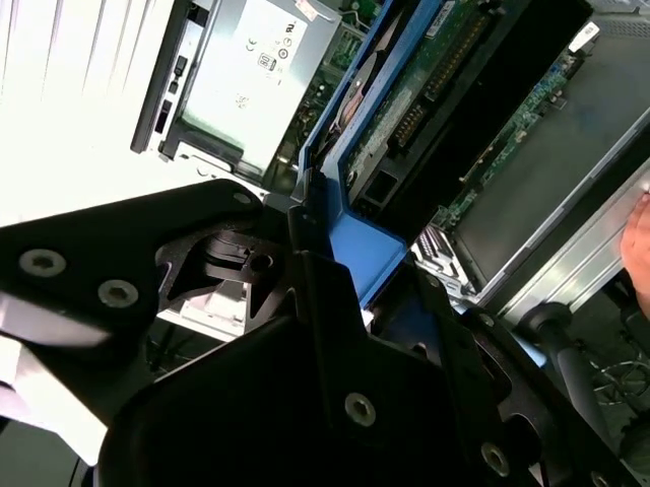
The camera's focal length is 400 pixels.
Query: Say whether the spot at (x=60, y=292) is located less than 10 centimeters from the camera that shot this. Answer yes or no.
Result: yes
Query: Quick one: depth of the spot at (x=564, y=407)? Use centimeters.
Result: 9.9 centimeters
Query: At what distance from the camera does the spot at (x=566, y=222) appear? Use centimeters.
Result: 34.0 centimeters
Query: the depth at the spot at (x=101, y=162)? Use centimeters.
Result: 48.7 centimeters
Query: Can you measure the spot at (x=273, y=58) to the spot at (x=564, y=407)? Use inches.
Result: 10.7 inches
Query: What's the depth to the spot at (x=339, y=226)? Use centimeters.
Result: 12.4 centimeters
